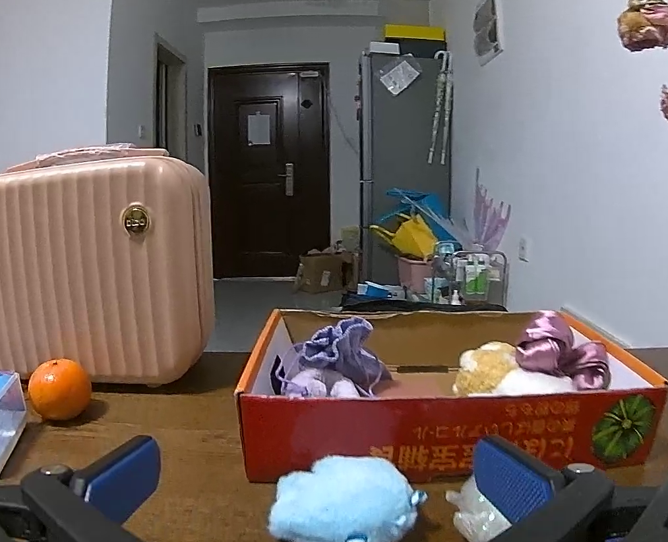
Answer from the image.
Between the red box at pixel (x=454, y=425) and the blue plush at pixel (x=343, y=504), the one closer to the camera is the blue plush.
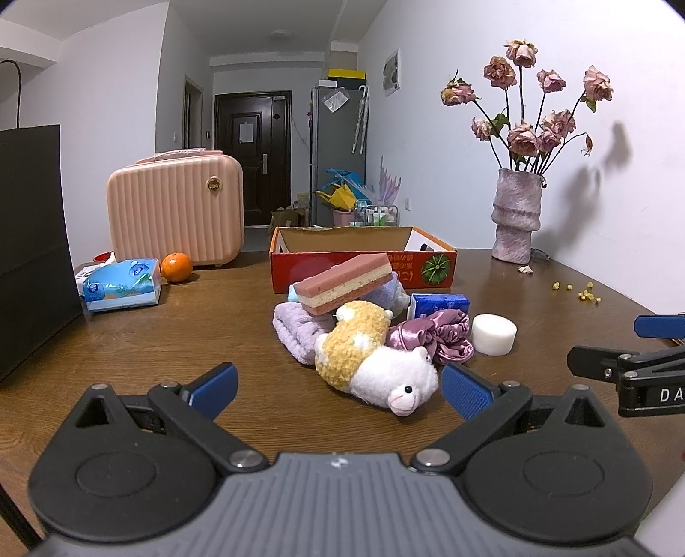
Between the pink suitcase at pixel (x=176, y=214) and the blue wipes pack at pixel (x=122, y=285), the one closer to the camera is the blue wipes pack.
